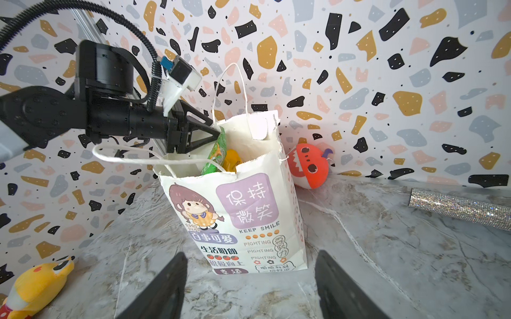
Question: Looking at this frame, how far are the fingertips from the bag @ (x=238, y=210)? Report lengths in cm. Return JSON.
Answer: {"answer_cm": 15.8}

Question: Say whether the arm needs to shift left or right to align with the glittery silver tube. Return JSON.
Answer: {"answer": "right"}

Question: Compared with the jaws, is the green packet on the left or the right? Return JSON.
Answer: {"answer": "left"}

